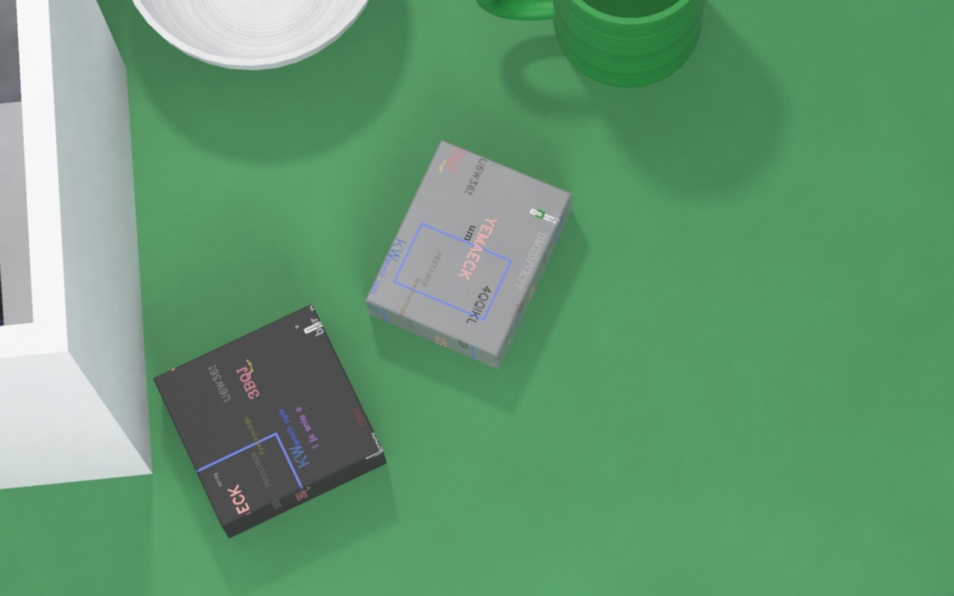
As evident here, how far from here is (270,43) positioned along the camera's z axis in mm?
1325

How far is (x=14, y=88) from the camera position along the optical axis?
1.308 m

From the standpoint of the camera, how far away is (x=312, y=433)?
124.8cm

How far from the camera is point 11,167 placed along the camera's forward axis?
1.316 meters

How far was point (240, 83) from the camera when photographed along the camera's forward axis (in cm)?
132.7

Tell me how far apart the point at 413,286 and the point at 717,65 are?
18.6cm

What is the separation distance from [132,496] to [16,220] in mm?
145

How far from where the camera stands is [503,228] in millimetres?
1275

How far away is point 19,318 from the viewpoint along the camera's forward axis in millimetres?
1296

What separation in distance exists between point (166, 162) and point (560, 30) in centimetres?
19.7

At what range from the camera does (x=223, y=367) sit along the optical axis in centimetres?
125.8

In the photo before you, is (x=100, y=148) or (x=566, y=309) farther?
(x=566, y=309)

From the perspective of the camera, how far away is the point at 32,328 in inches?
42.03

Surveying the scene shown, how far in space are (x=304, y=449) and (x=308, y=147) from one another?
0.157 m

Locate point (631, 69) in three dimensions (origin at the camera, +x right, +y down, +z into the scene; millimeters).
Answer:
(72, -107, 1296)

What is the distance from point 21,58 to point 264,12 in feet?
0.822

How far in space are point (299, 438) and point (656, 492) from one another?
0.541 ft

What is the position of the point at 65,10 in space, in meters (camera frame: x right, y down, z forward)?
(-0.171, -0.119, 1.149)

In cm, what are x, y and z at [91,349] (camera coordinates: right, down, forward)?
(-15.7, 2.1, 112.6)
